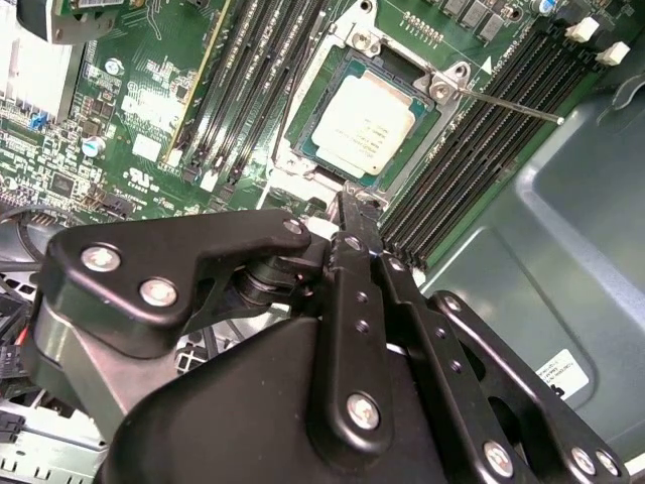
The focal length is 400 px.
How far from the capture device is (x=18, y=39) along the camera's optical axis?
17.9 centimetres

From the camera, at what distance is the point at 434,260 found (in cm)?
25.2

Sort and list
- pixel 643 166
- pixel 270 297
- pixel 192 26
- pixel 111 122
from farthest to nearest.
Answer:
1. pixel 111 122
2. pixel 192 26
3. pixel 643 166
4. pixel 270 297

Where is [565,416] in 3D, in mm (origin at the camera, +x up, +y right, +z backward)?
(-41, 57, -92)

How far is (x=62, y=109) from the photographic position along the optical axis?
198 mm

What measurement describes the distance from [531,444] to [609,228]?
11.7cm

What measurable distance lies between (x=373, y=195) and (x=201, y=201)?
0.100 meters

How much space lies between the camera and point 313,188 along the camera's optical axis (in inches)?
8.60

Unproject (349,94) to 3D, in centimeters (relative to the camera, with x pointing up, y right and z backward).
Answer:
(7.1, 1.4, -19.4)

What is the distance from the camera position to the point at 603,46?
0.571ft

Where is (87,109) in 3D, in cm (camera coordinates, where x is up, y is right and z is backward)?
(6.7, -12.0, -20.2)

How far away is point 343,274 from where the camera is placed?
100mm

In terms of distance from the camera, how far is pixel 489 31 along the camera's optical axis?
7.09 inches

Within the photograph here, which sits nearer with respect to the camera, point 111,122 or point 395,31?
point 395,31

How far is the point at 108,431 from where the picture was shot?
0.207 ft

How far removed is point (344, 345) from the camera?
0.247 feet

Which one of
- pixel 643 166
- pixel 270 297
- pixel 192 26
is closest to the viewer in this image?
pixel 270 297

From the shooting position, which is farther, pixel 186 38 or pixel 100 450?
pixel 100 450

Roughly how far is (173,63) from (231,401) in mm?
181

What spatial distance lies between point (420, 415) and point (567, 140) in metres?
0.192

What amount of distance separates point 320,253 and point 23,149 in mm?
193

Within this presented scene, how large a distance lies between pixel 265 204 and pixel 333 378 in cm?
17.6

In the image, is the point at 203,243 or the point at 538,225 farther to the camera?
the point at 538,225
